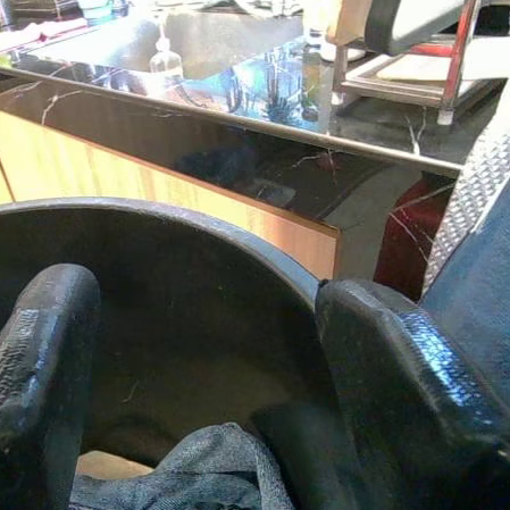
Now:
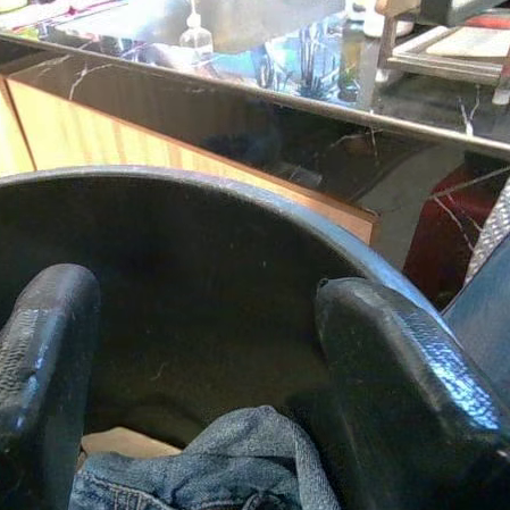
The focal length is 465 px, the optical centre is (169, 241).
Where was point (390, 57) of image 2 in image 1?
[343, 81]
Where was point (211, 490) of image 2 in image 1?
[178, 507]
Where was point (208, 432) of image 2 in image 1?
[176, 451]
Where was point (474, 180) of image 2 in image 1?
[424, 196]
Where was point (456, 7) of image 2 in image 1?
[397, 37]
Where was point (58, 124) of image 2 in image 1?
[32, 148]
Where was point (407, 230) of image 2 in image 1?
[368, 244]
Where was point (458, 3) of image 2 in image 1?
[399, 34]
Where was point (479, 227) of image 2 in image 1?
[431, 240]
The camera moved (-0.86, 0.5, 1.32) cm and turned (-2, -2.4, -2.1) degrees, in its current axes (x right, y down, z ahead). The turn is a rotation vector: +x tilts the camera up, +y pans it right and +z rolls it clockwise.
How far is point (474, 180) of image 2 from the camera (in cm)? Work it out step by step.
In image 1: (424, 196)
Lens distortion: small
With the camera's turn undone = (424, 196) rotated by (2, 2.4, 2.1) degrees = (453, 188)
Parallax in x = 453 - 474 = -21 px
Pixels from centre = 453 - 169 = 284 px
Depth = (focal length * move right - pixels from centre * move ahead) / parallax = (465 * (-0.86) - 284 * 1.32) / (-21) = (-399.9 - 374.88) / (-21) = -774.78 / (-21) = 36.9 cm
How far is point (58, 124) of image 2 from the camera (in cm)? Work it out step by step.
In image 1: (32, 148)
Lens distortion: small
With the camera's turn undone = (32, 148) rotated by (2, 2.4, 2.1) degrees = (56, 128)
Parallax in y = 128 - 124 = 4 px, too small to triangulate
Estimated depth ~ 101.6 cm
